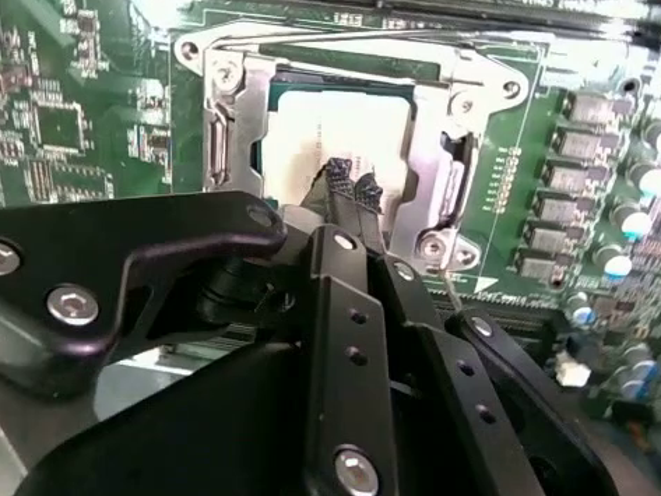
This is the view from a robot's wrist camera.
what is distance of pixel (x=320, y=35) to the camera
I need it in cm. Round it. 16 cm.
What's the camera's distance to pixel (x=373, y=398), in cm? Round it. Estimated at 8 cm.
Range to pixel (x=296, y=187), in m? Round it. About 0.17 m.
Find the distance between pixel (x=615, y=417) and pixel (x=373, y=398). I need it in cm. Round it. I'd say 18 cm.
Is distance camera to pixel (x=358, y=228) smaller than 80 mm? no
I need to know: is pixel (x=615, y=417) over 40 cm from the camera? no
